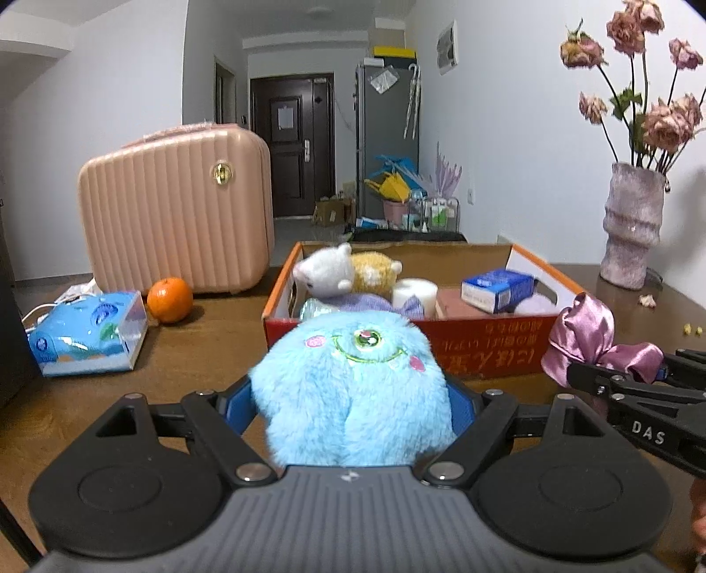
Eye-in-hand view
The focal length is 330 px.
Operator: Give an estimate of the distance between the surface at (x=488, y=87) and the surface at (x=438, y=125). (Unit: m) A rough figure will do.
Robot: 0.9 metres
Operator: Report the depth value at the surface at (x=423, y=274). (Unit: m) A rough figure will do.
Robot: 0.5 metres
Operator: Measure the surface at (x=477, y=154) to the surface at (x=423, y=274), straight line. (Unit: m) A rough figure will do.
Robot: 1.5 metres
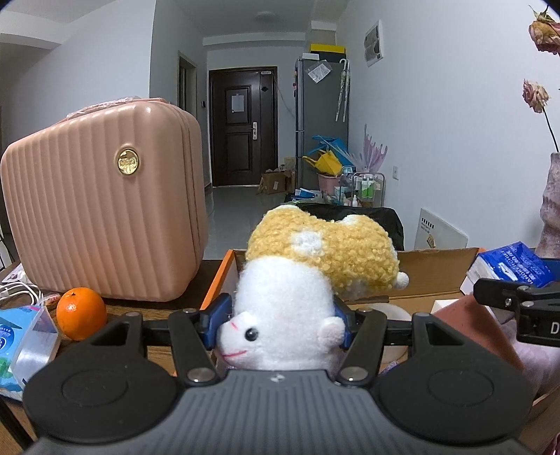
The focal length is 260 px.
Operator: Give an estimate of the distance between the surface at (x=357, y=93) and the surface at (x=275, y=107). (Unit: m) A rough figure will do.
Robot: 2.3 metres
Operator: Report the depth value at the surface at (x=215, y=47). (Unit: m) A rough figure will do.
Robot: 3.6 metres
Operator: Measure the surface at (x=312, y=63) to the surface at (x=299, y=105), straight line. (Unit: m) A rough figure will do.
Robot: 0.5 metres
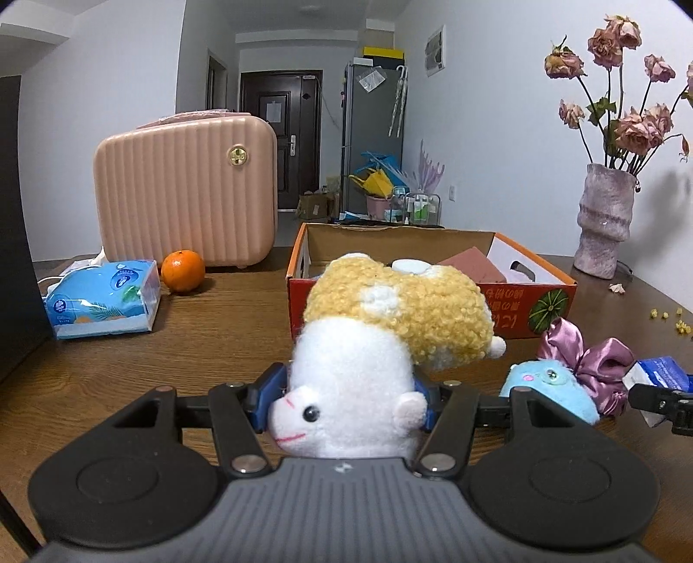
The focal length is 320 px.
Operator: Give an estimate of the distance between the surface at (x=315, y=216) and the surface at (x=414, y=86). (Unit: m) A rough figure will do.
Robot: 2.2 metres
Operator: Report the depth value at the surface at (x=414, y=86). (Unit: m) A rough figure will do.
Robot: 2.4 metres
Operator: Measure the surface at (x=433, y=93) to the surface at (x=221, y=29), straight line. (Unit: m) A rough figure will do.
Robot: 2.8 metres
